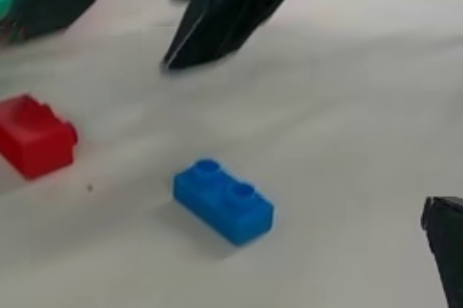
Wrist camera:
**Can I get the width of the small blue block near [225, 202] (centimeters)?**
About 1.7 cm.

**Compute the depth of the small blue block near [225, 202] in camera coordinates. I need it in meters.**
About 0.211 m.

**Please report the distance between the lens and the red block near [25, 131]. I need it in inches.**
About 9.3 in.

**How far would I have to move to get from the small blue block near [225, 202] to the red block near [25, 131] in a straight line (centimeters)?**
About 7.3 cm.

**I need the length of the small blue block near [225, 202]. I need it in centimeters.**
About 3.2 cm.

